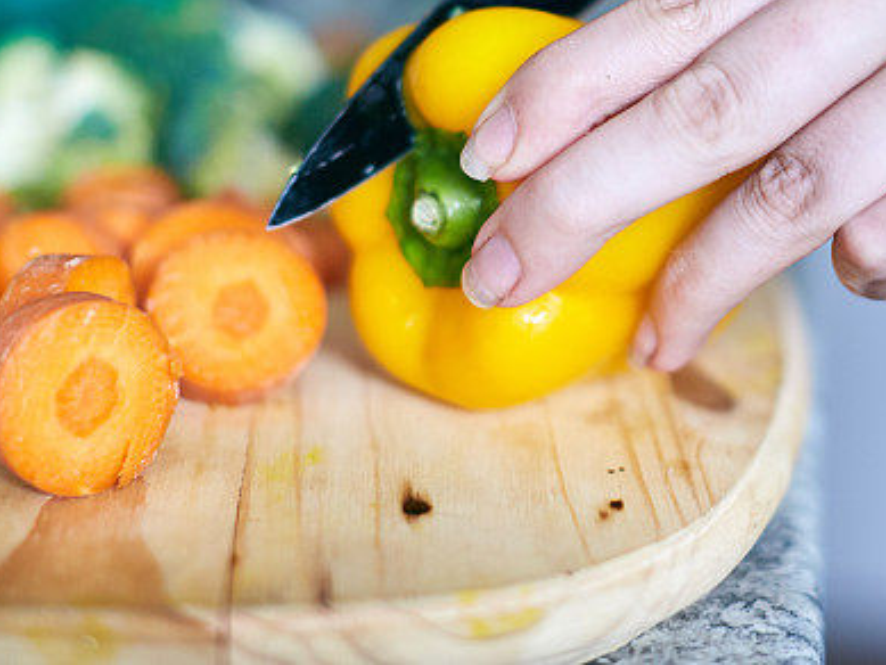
> For a 20 centimeters opening, is the yellow bell pepper at [447, 222] narrow enough? Reply YES or NO.
YES
> Tell me the distance from the viewpoint to the yellow bell pepper at [447, 222]. Report lengths in cm. Roughly is fine.
The depth is 43 centimeters.
